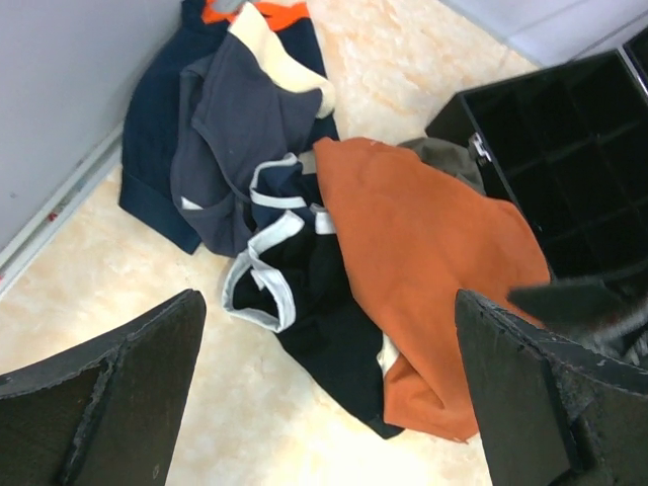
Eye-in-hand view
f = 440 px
Taking 3 in as the threshold, is the surface at (519, 462) beyond it from the camera? Answer: yes
distance from camera to the surface at (318, 245)? Measure in inches. Reply in plain English. Answer: The depth is 14.9 in.
distance camera the surface at (393, 440)
Measure in inches. Reply in plain English. Answer: I'd say 16.1 in.
Estimate, in the real 3D scene, the distance from the surface at (424, 385) to the surface at (318, 245). Measure in inches. Reply in plain English. Answer: They're about 6.1 in apart.
what depth is the surface at (270, 428) at
Measure in inches. Reply in plain English. Answer: That's 15.3 in.
Estimate the distance from the camera to the surface at (72, 97). Measure in inches. Reply in plain English. Answer: Roughly 14.9 in.
Distance of the surface at (638, 152) from the lens? Measure in inches. Reply in plain English. Answer: The surface at (638, 152) sits about 19.3 in away.
